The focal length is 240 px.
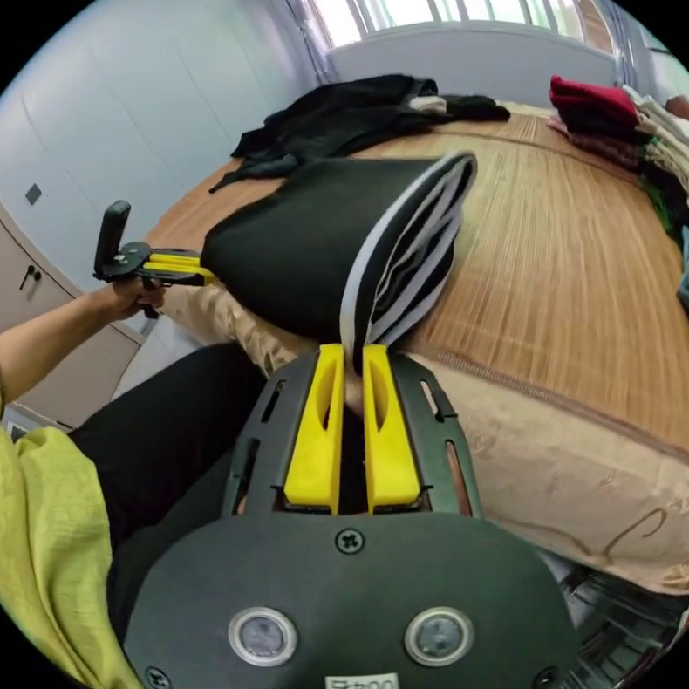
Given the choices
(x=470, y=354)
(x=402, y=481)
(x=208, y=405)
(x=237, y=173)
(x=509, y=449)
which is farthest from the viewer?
(x=237, y=173)

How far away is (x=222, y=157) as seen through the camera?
139.4 cm

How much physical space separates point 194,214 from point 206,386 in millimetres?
797

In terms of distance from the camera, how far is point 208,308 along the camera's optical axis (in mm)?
362

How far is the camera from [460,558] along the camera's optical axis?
1.40 inches

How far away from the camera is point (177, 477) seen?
0.23 m

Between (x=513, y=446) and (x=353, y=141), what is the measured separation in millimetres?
766

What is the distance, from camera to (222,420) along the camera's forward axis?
0.935ft

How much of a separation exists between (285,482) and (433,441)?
1.84 inches

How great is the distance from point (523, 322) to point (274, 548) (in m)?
0.24

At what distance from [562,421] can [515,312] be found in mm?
106

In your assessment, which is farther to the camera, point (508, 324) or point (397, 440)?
point (508, 324)

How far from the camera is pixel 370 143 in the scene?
549mm

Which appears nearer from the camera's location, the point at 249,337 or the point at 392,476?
the point at 392,476

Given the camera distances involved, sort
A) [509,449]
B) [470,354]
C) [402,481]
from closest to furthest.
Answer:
[402,481] < [509,449] < [470,354]

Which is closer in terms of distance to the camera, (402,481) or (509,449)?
(402,481)

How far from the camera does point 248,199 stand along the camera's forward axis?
58.5 centimetres

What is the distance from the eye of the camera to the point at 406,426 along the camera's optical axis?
7.6 cm

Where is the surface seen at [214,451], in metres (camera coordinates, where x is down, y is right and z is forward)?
(0.134, -0.169, 0.270)

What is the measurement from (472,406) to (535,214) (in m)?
0.30

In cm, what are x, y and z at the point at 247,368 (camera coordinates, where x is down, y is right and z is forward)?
(3.2, -13.5, 32.2)

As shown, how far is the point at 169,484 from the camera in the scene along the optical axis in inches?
8.79

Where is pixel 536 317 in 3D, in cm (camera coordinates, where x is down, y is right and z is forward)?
(-2.7, 17.6, 18.0)
